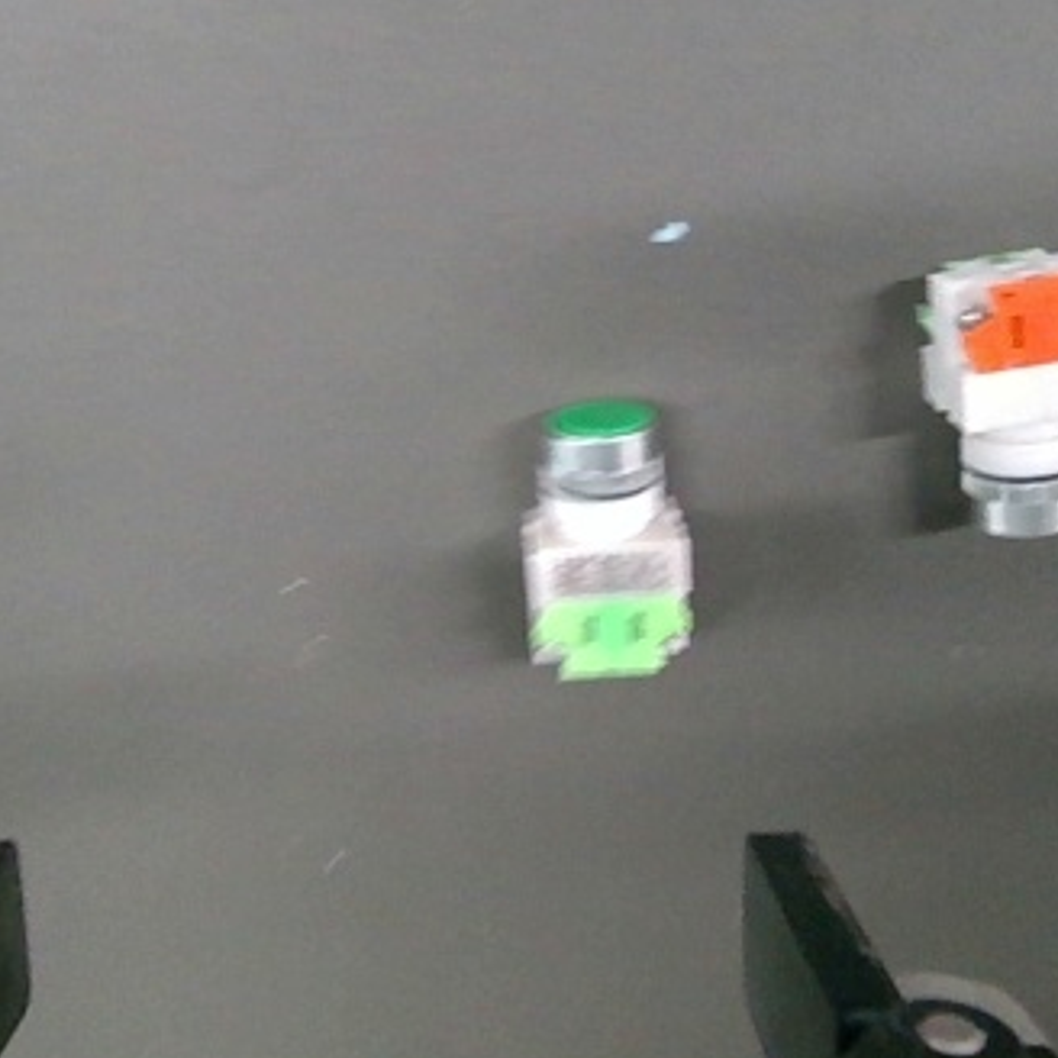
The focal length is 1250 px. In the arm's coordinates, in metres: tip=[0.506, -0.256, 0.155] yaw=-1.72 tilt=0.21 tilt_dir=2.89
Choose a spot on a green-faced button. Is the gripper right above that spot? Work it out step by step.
Green-faced button: at (611, 543)
Where the gripper would land: (441, 504)
Gap right in the image ~ 0.042 m
Gap up in the image ~ -0.002 m
Image right, in the arm's axes = (cos(yaw), sin(yaw)) = (cos(-1.72), sin(-1.72)) = (-0.149, -0.989)
Image up, in the arm's axes = (-sin(yaw), cos(yaw)) = (0.989, -0.149)
Move = gap right * image right + gap up * image up = 0.042 * (-0.149, -0.989) + (-0.002) * (0.989, -0.149) = (-0.008, -0.041) m
Goal = tip + move = (0.506, -0.256) + (-0.008, -0.041) = (0.498, -0.297) m
Distance to move = sqrt((-0.008)**2 + (-0.041)**2) = 0.042 m
Lined up (within 0.02 m)? 0.042 >= 0.02, so no
